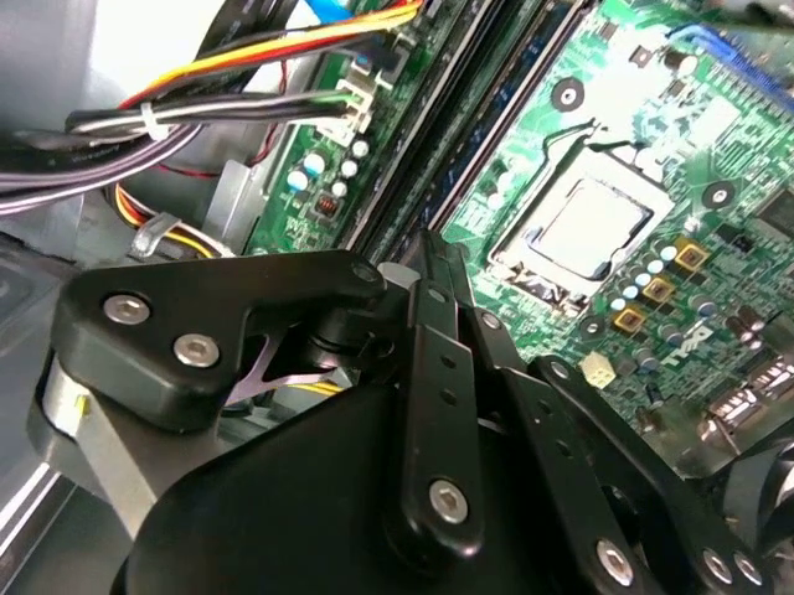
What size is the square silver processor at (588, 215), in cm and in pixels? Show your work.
Real size ≈ 5.6 cm
Opposite edges: (551, 283), (620, 160)
Apparent size = √((620 - 551)² + (283 - 160)²) = 141 px
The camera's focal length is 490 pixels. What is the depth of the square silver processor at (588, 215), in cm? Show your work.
Distance = focal length · real size / apparent size = 490 · 5.6 / 141 = 19.5 cm
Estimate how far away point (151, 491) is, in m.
0.062
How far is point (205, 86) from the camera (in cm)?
13.3
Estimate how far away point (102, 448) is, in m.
0.069
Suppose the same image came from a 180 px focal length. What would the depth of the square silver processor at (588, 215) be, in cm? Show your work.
Distance = focal length · real size / apparent size = 180 · 5.6 / 141 = 7.1 cm
